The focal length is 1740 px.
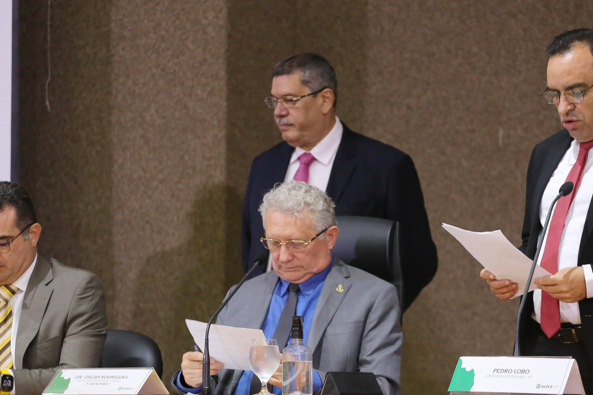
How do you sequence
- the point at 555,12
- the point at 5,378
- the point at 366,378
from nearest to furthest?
the point at 366,378 → the point at 5,378 → the point at 555,12

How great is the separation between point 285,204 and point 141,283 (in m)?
3.15

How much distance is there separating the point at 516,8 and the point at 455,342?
4.98 feet

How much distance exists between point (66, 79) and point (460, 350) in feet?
7.19

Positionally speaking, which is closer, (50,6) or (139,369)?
(139,369)

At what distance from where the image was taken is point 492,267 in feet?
13.8

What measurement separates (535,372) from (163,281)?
15.5ft

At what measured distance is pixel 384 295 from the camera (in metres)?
4.67

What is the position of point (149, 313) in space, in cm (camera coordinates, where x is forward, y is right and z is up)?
(780, -66, -52)

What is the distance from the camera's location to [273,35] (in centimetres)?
818

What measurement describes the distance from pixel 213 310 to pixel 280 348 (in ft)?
10.00

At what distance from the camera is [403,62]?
8123 mm

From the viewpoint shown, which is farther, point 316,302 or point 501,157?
point 501,157

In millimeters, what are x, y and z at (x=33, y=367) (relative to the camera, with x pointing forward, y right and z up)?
(4995, -754, -487)

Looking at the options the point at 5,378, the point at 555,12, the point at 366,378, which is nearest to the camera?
the point at 366,378

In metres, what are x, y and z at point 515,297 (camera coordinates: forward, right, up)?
(7.22, 0.91, -0.42)

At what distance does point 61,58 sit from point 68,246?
865mm

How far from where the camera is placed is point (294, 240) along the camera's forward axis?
185 inches

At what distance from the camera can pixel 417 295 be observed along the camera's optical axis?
260 inches

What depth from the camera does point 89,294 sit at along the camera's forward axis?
5.14 m

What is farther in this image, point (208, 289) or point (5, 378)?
point (208, 289)

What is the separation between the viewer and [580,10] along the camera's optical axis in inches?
296

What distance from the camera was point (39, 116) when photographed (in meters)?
8.08
